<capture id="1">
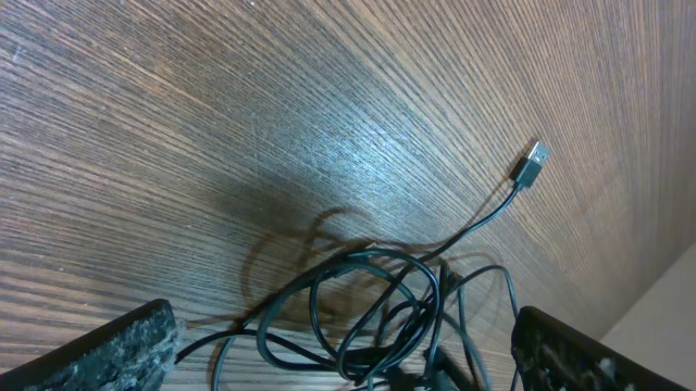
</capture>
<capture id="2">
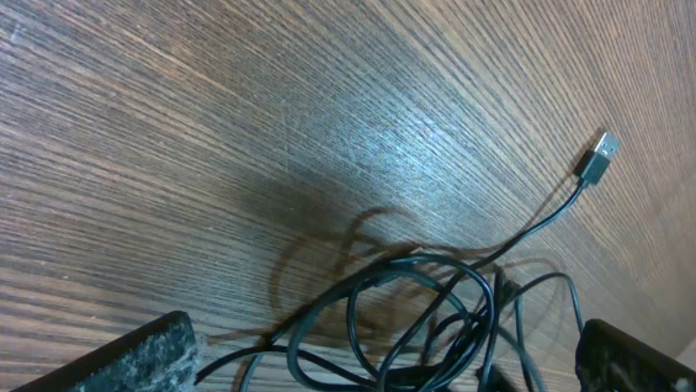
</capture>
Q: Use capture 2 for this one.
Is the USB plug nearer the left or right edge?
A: right
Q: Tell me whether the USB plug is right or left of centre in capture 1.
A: right
